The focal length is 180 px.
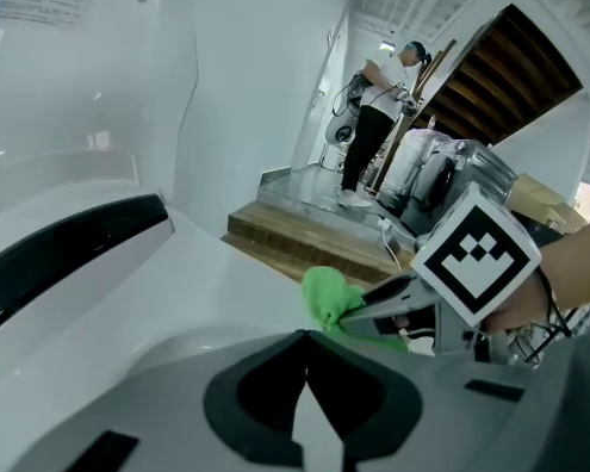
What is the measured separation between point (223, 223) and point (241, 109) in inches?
21.69

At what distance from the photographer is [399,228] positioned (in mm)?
1385

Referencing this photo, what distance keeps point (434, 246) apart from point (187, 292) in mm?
238

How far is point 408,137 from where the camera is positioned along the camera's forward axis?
1808mm

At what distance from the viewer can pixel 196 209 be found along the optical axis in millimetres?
652

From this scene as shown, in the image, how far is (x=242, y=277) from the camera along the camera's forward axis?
232mm

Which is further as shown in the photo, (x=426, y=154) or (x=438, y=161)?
(x=426, y=154)

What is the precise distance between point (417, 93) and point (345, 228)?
8.134 ft

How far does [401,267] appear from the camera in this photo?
1031 millimetres

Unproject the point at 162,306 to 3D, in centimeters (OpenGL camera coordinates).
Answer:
(-14.1, -7.4, -15.9)

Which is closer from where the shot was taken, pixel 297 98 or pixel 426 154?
pixel 297 98

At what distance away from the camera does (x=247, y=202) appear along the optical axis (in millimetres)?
1120

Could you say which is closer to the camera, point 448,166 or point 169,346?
point 169,346

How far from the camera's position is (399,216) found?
1.770 meters

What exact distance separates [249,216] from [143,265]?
84.7cm

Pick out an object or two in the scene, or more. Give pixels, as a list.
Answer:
- person [380,115]

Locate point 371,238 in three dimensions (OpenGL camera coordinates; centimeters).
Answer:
(52.0, -1.8, -116.7)

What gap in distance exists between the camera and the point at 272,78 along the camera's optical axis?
0.762 metres
